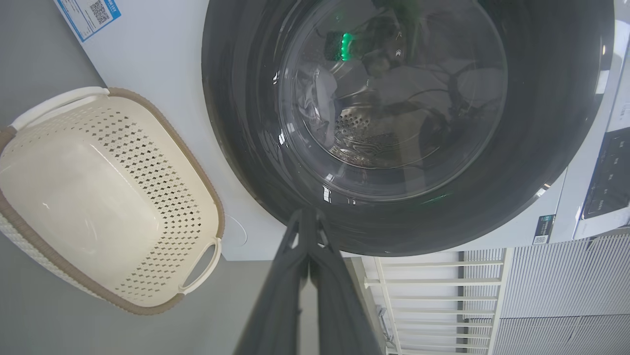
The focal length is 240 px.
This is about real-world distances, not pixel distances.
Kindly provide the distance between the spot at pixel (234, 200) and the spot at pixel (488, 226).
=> Close to 41 cm.
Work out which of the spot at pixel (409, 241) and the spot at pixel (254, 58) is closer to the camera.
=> The spot at pixel (254, 58), I think.
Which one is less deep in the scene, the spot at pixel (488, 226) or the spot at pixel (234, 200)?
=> The closer one is the spot at pixel (488, 226).
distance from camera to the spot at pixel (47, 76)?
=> Depth: 33 cm.
